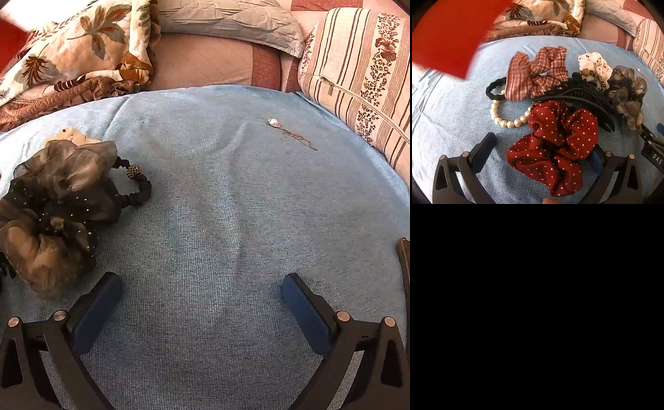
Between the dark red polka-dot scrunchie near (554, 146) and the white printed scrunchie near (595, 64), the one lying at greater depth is the white printed scrunchie.
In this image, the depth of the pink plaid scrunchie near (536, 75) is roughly 11.7 centimeters.
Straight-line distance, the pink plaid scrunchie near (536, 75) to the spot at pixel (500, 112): 6.9 centimeters.
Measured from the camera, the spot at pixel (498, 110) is 12.8 centimeters away.
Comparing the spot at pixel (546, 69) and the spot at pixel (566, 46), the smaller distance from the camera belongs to the spot at pixel (546, 69).
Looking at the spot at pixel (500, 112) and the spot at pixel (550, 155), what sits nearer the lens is the spot at pixel (550, 155).
